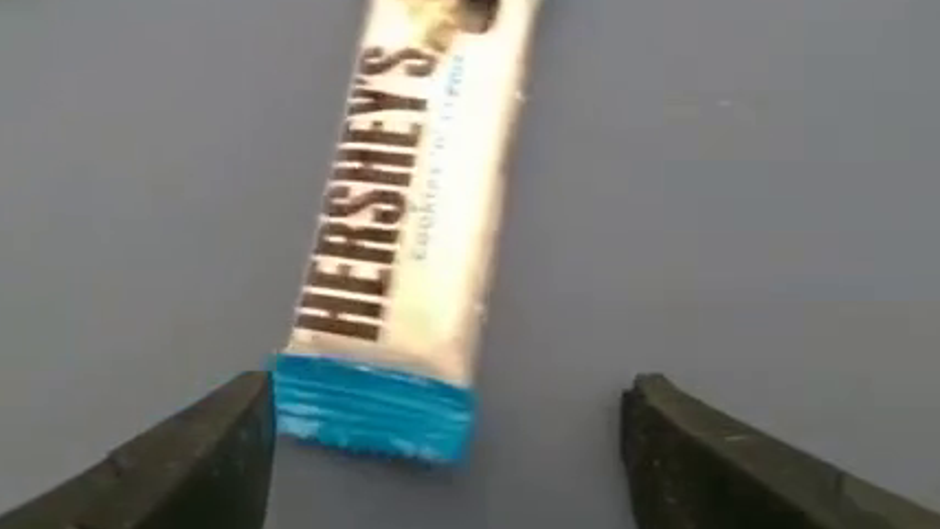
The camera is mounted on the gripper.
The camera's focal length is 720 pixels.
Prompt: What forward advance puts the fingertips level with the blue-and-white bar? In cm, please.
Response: 2.0 centimeters

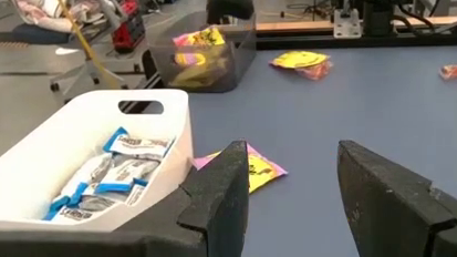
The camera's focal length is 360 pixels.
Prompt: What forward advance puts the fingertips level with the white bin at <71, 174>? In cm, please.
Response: 23.7 centimeters

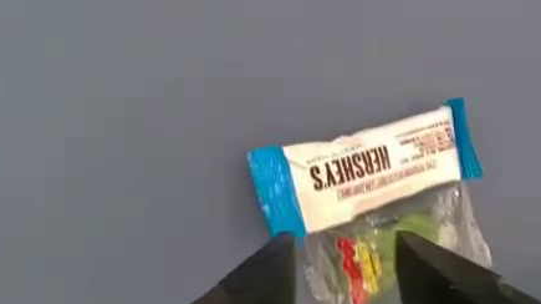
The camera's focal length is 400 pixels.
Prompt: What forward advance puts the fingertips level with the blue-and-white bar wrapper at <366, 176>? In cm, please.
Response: 3.9 centimeters

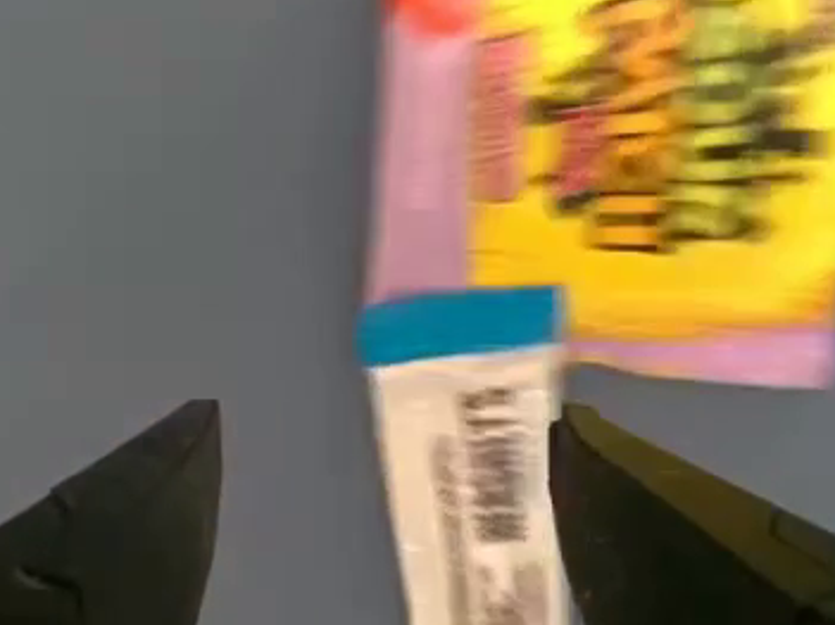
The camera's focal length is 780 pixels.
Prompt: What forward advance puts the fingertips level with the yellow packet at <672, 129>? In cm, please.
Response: 2.0 centimeters

